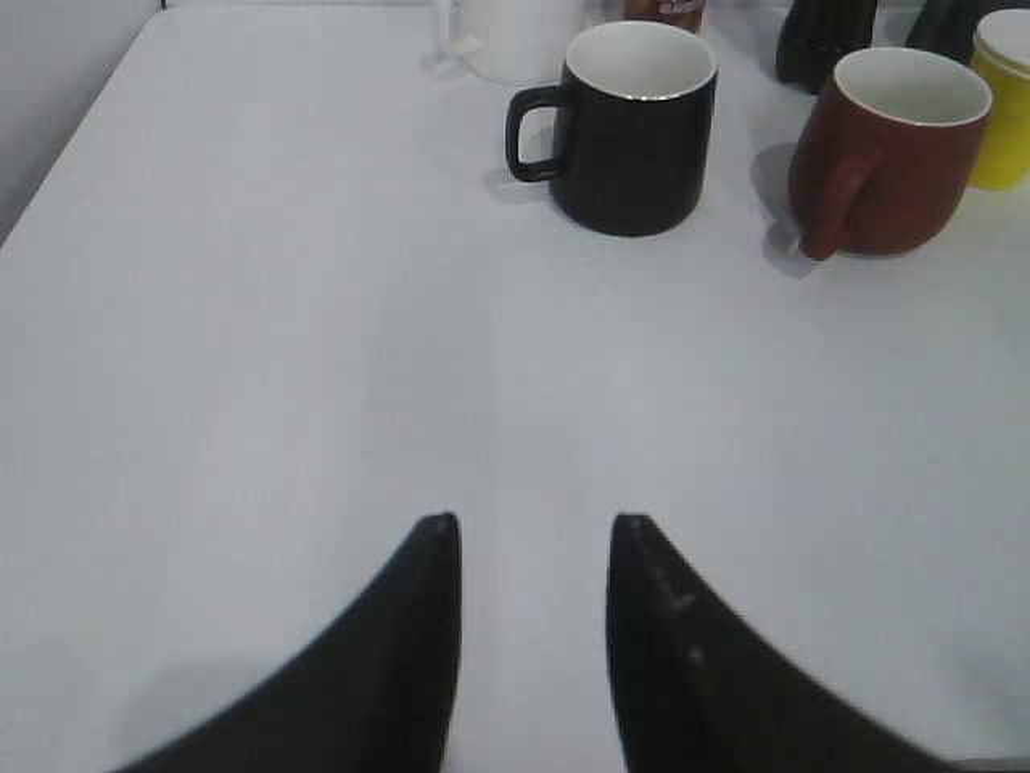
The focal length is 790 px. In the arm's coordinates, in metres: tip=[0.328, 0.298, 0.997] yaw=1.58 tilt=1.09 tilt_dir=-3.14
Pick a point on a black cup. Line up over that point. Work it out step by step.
Black cup: at (634, 97)
Where the gripper would land: below the image
Gap right in the image: about 0.054 m
Gap up in the image: about 0.297 m
Image right, in the arm's axes = (cos(yaw), sin(yaw)) = (cos(1.58), sin(1.58)) = (-0.009, 1.000)
Image up, in the arm's axes = (-sin(yaw), cos(yaw)) = (-1.000, -0.009)
Move = gap right * image right + gap up * image up = 0.054 * (-0.009, 1.000) + 0.297 * (-1.000, -0.009) = (-0.297, 0.051) m
Target = tip + move = (0.328, 0.298) + (-0.297, 0.051) = (0.031, 0.349) m
Length of the move = sqrt((-0.297)^2 + 0.051^2) = 0.301 m
Lined up already (within 0.02 m)? 0.301 >= 0.02, so no
